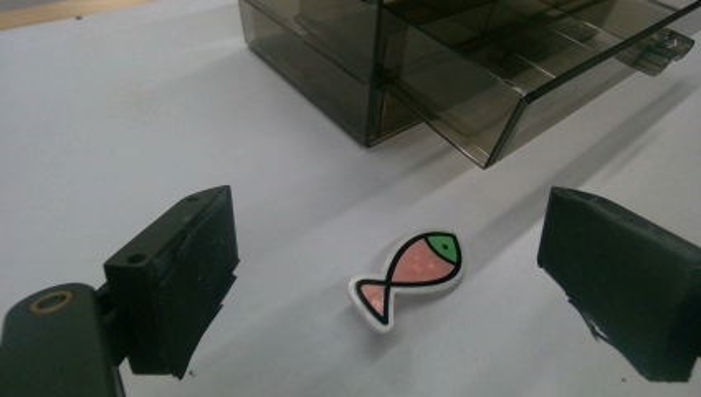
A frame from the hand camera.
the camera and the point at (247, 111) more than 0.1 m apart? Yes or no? yes
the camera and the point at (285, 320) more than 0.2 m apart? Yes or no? no
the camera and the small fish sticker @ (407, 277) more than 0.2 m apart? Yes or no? no
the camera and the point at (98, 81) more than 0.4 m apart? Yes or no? no
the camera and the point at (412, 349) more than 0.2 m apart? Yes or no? no
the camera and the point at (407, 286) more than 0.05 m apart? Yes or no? yes
